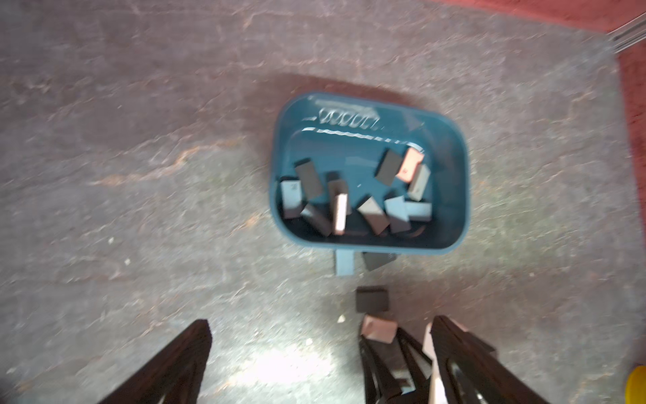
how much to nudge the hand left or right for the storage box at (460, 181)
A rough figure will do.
Right 0.18 meters.
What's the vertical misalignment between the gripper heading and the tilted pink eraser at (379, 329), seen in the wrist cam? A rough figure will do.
Down 0.19 meters.
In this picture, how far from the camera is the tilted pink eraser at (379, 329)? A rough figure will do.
0.30 meters.
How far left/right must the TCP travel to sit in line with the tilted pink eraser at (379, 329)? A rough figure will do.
Right 0.08 meters.
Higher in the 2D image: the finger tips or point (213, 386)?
The finger tips.
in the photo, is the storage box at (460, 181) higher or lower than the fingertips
Higher.
